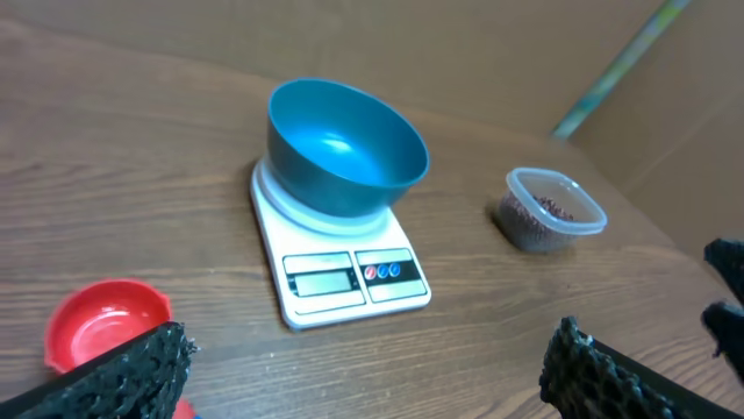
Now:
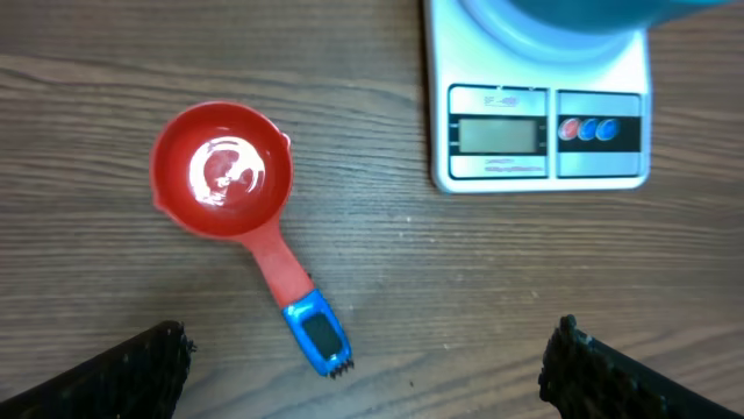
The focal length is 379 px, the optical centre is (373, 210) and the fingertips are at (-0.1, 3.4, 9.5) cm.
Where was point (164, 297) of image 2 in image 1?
out of view
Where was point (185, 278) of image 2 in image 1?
out of view
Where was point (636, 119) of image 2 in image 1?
[410, 261]
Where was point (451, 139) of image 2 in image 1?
[291, 289]
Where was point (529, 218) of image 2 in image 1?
[365, 337]
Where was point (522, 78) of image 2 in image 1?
[329, 247]
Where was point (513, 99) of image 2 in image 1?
[328, 259]
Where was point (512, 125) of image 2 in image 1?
[331, 275]
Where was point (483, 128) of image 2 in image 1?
[312, 279]
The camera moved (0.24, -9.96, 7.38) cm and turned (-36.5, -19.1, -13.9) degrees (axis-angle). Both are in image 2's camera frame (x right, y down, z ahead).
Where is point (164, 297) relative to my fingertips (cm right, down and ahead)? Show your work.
Match in image 1: out of view, so can't triangulate
Depth by eye ≈ 19.6 cm
Right of the camera = (x - centre x) × depth / focal length = (164 - 373) × 19.6 / 379 = -10.8 cm
Down from the camera = (y - centre y) × depth / focal length = (297 - 210) × 19.6 / 379 = 4.5 cm
Offset = (right, down, depth) - fingertips = (-10.8, 4.5, 19.6) - (-0.1, 3.4, 9.5) = (-10.7, 1.1, 10.1) cm
Would closing now pinch that exact spot? no
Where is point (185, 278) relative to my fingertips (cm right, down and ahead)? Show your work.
Match in image 1: out of view, so can't triangulate
Depth by eye ≈ 19.9 cm
Right of the camera = (x - centre x) × depth / focal length = (185 - 373) × 19.9 / 379 = -9.9 cm
Down from the camera = (y - centre y) × depth / focal length = (278 - 210) × 19.9 / 379 = 3.6 cm
Offset = (right, down, depth) - fingertips = (-9.9, 3.6, 19.9) - (-0.1, 3.4, 9.5) = (-9.8, 0.2, 10.4) cm
Would closing now pinch that exact spot? no
